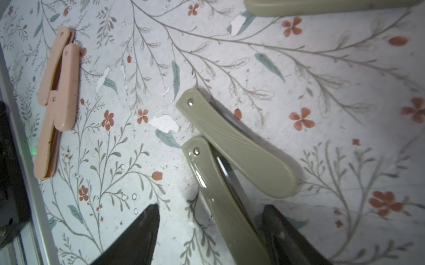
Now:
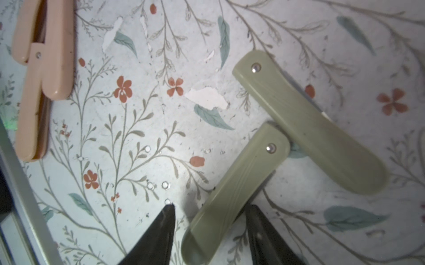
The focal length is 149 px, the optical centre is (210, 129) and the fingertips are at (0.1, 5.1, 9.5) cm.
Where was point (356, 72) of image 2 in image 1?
[271, 96]
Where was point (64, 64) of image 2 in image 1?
[69, 104]
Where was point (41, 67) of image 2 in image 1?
[55, 107]
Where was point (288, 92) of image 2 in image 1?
[214, 118]
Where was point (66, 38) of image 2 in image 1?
[72, 85]
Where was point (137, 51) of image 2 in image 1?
[118, 90]
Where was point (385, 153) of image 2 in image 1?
[299, 164]
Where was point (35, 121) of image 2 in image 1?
[48, 148]
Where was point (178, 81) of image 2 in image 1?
[144, 112]
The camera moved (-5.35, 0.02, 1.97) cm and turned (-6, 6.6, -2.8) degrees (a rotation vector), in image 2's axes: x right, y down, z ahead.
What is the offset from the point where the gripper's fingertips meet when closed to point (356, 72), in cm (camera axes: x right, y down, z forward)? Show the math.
In image 1: (271, 96)
Lens distortion: small
Without the rotation = (271, 96) rotated by (6, -6.6, 2.8) degrees = (255, 83)
Shift in x = 255 - 356 = -101 px
Pixels from centre = 255 - 210 = 45 px
Depth = (focal length * move right - pixels from centre * move ahead) / shift = (149 * (-5.35) - 45 * 1.97) / (-101) = (-797.15 - 88.65) / (-101) = -885.8 / (-101) = 8.8 cm
Right of the camera ≈ 8.6 cm
Down from the camera ≈ -3.1 cm
From the fingertips = (right, down, depth) - fingertips = (8.6, -3.1, 8.8) - (0.1, 5.1, 9.5) = (8.5, -8.2, -0.7) cm
If I closed now, would that point be between the fingertips? no
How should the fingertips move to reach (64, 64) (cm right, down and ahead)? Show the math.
In image 1: (69, 104)
Lens distortion: small
Without the rotation = (69, 104) rotated by (6, -6.6, 2.8) degrees = (29, 75)
Shift in x = 29 - 64 = -35 px
Pixels from centre = 29 - 210 = -181 px
Depth = (focal length * move right - pixels from centre * move ahead) / shift = (149 * (-5.35) - (-181) * 1.97) / (-35) = (-797.15 - (-356.57)) / (-35) = -440.58 / (-35) = 12.6 cm
Right of the camera ≈ -12.4 cm
Down from the camera ≈ -5.2 cm
From the fingertips = (right, down, depth) - fingertips = (-12.4, -5.2, 12.6) - (0.1, 5.1, 9.5) = (-12.5, -10.3, 3.1) cm
If I closed now, would that point be between the fingertips? no
